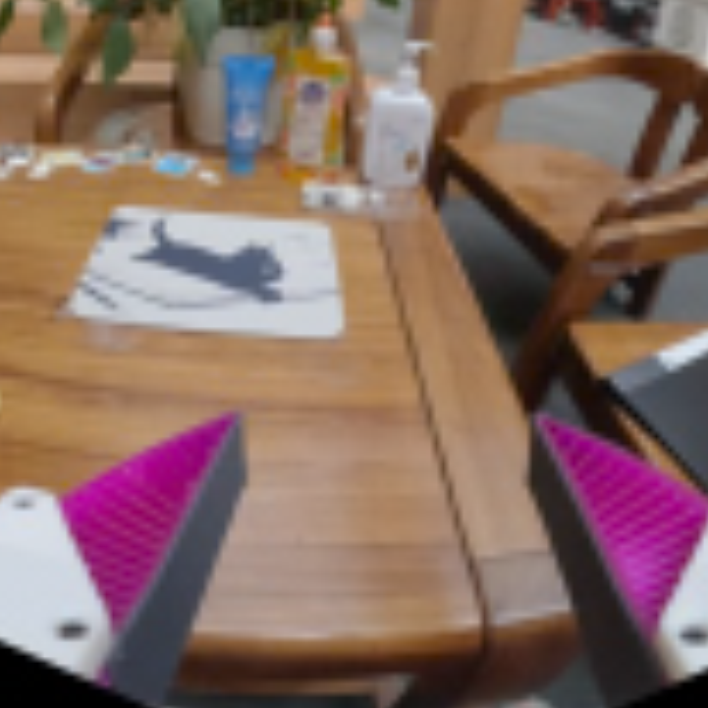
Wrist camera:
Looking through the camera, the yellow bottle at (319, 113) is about 713 mm away.
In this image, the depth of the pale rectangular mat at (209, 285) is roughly 577 mm.
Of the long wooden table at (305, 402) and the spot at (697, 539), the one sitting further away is the long wooden table at (305, 402).
